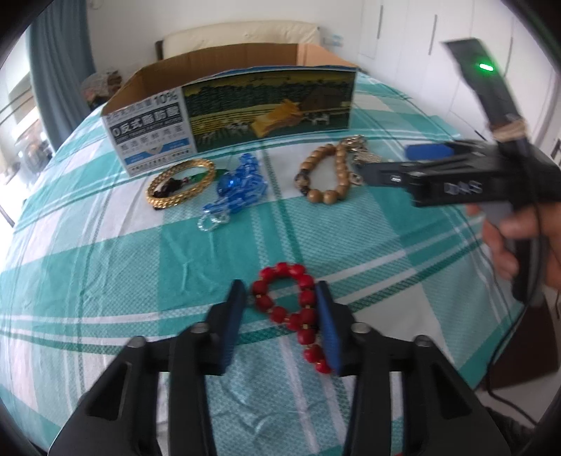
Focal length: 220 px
Is the surface at column 224, row 193 nearer the camera than the surface at column 364, row 301, or is it the reverse? the surface at column 364, row 301
Pick the farther one: the surface at column 193, row 215 or the surface at column 354, row 126. the surface at column 354, row 126
I'm wondering how far the surface at column 224, row 193 is from the surface at column 198, row 362. Roughly is fine. about 0.13 m
